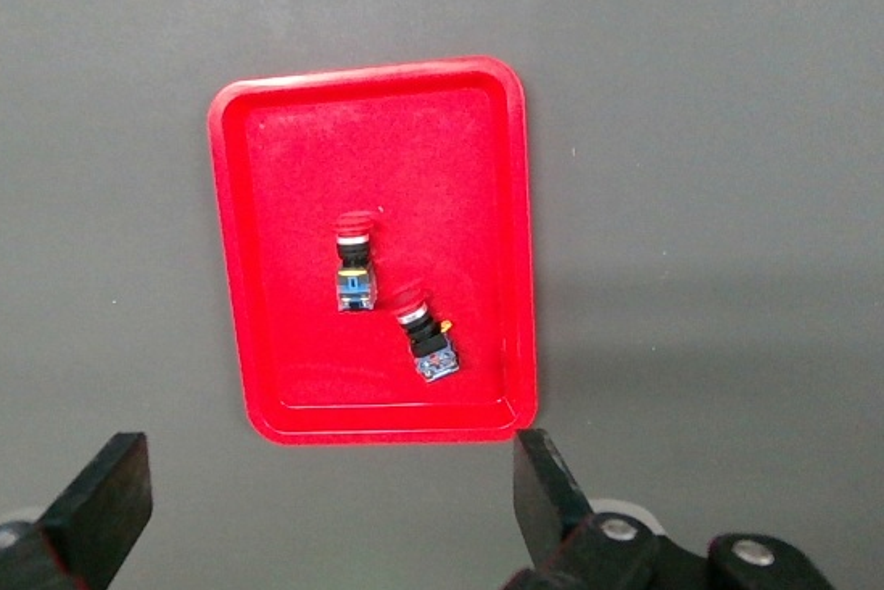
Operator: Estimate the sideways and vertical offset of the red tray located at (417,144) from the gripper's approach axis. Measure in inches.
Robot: Move 1.9in to the right and 4.2in up.
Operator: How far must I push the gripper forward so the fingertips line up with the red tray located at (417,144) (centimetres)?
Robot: The red tray located at (417,144): 38.9cm.
